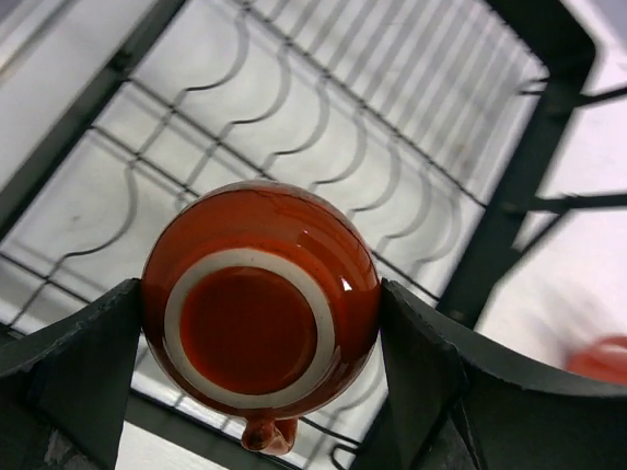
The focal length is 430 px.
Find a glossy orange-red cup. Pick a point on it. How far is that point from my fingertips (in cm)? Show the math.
Where the fingertips would meet: pixel (260, 305), depth ≈ 14.8 cm
Glossy orange-red cup: pixel (260, 298), depth ≈ 12.4 cm
Forward = object depth − fingertip depth = 12.4 − 14.8 = -2.4 cm
Right of the fingertips ≈ 0.2 cm
Down from the fingertips ≈ -0.6 cm
Straight-line distance = √(forward² + right² + down²) = √((-2.4)² + 0.2² + (-0.6)²) = 2.5 cm
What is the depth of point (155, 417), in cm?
27.0
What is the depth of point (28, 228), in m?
0.26
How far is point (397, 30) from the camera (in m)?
0.35
